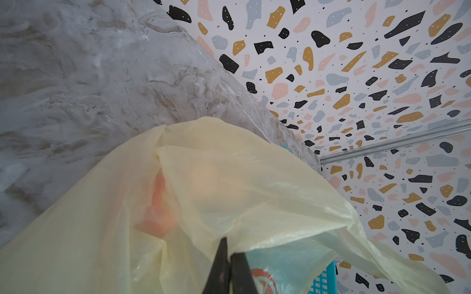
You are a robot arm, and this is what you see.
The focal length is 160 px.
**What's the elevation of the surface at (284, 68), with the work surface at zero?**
Roughly 103 mm.

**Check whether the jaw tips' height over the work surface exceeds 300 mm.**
No.

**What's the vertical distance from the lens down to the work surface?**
Roughly 256 mm.

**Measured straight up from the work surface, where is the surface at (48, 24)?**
Roughly 0 mm.

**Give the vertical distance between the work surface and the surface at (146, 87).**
Roughly 0 mm.

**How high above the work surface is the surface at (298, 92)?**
Roughly 95 mm.

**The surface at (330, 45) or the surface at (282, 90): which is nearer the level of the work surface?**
The surface at (282, 90).

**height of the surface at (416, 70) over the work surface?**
Roughly 346 mm.

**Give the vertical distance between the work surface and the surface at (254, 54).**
Roughly 69 mm.

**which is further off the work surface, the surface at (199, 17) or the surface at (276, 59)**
The surface at (276, 59).

